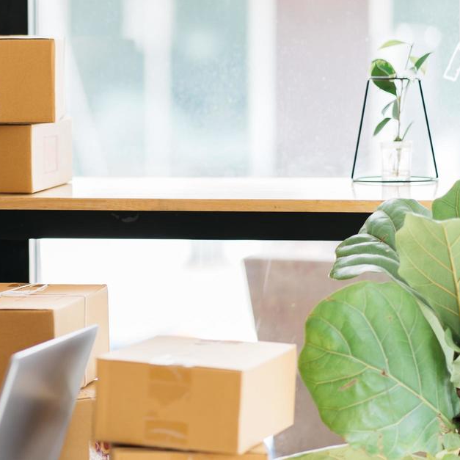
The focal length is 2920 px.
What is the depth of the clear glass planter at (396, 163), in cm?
346.3
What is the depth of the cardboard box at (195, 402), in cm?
291.7
